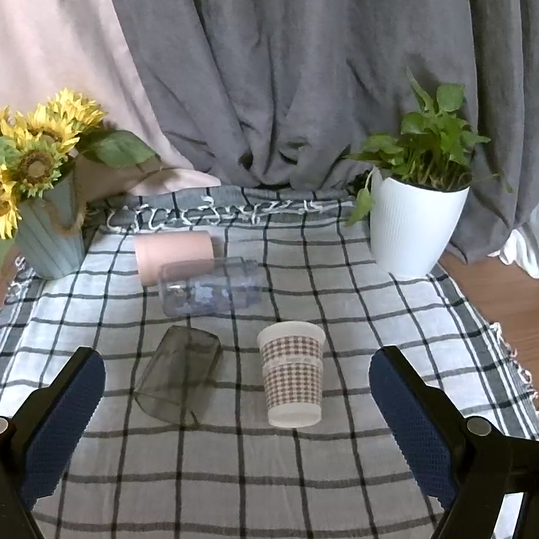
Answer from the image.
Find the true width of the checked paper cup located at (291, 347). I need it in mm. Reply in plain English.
The real-world width of the checked paper cup located at (291, 347) is close to 56 millimetres.

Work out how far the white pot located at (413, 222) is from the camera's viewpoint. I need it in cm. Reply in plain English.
Looking through the camera, the white pot located at (413, 222) is about 41.9 centimetres away.

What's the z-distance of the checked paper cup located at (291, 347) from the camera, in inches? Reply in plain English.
From the lens, the checked paper cup located at (291, 347) is about 13.3 inches away.

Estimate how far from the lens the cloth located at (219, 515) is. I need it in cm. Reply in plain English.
Seen from the camera, the cloth located at (219, 515) lies at a depth of 26.3 centimetres.

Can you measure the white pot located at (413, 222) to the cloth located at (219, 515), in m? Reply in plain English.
The segment joining the white pot located at (413, 222) and the cloth located at (219, 515) has a length of 0.393 metres.

